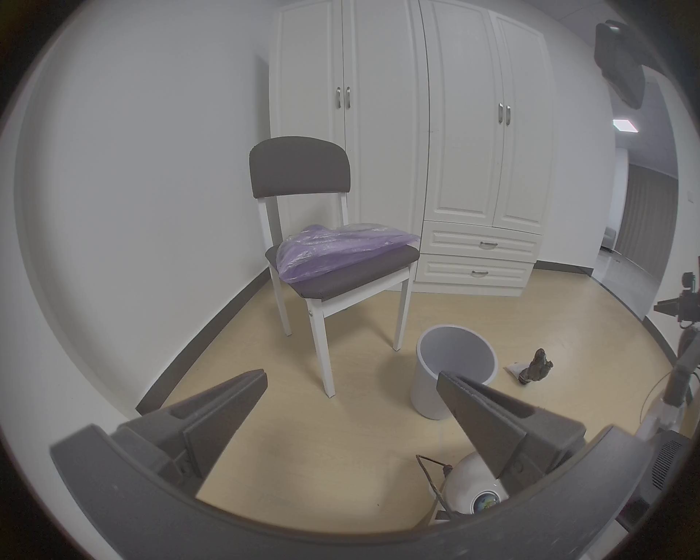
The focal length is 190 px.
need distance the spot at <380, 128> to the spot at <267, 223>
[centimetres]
About 67.7 centimeters.
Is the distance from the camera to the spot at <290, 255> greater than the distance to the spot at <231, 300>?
No.
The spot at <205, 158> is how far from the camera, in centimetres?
About 63.4 centimeters.
